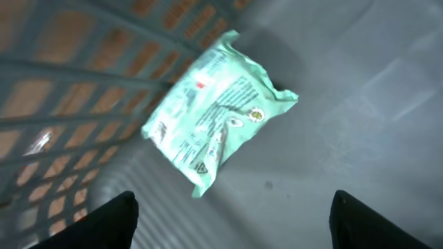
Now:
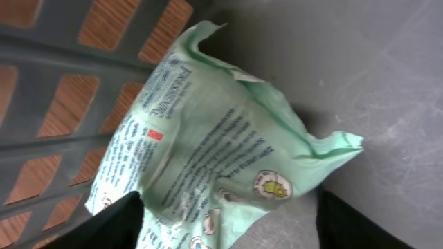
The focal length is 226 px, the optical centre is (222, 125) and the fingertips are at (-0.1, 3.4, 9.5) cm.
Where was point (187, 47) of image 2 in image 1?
[224, 43]
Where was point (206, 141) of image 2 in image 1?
[227, 90]
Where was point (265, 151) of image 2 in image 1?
[255, 95]
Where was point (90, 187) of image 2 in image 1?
[150, 115]
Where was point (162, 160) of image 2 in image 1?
[201, 100]
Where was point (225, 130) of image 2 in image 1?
[238, 85]
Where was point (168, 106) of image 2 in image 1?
[212, 70]
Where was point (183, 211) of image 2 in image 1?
[206, 130]
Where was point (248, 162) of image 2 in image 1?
[246, 102]
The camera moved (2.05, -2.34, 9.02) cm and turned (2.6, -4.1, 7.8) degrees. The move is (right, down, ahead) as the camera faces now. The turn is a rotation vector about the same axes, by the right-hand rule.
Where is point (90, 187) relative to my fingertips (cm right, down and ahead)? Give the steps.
Match in image 1: (150, 115)
Lens distortion: small
With the camera's turn undone = (150, 115) rotated by (-2.6, 4.1, -7.8) degrees = (167, 134)
Disparity in x = 167 - 90 = 77 px
Pixels from centre = 167 - 222 = -55 px
Depth = (focal length * move right - pixels from centre * move ahead) / disparity = (226 * 2.05 - (-55) * 9.02) / 77 = (463.3 - (-496.1)) / 77 = 959.4 / 77 = 12.5 cm
Right of the camera = (x - centre x) * depth / focal length = (90 - 222) * 12.5 / 226 = -7.3 cm
Down from the camera = (y - centre y) * depth / focal length = (187 - 125) * 12.5 / 226 = 3.4 cm
From the fingertips = (right, down, depth) - fingertips = (-7.3, 3.4, 12.5) - (-0.1, 3.4, 9.5) = (-7.2, 0.0, 3.0) cm
Would closing now pinch that exact spot? no
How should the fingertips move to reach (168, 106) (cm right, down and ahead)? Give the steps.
Match in image 1: (212, 70)
Lens distortion: small
With the camera's turn undone = (212, 70) rotated by (-2.6, 4.1, -7.8) degrees = (222, 82)
Disparity in x = 222 - 168 = 54 px
Pixels from centre = 222 - 222 = 0 px
Depth = (focal length * move right - pixels from centre * move ahead) / disparity = (226 * 2.05 - 0 * 9.02) / 54 = (463.3 - 0) / 54 = 463.3 / 54 = 8.6 cm
Right of the camera = (x - centre x) * depth / focal length = (168 - 222) * 8.6 / 226 = -2.1 cm
Down from the camera = (y - centre y) * depth / focal length = (106 - 125) * 8.6 / 226 = -0.7 cm
From the fingertips = (right, down, depth) - fingertips = (-2.1, -0.7, 8.6) - (-0.1, 3.4, 9.5) = (-2.0, -4.1, -0.9) cm
Would closing now pinch that exact spot? no
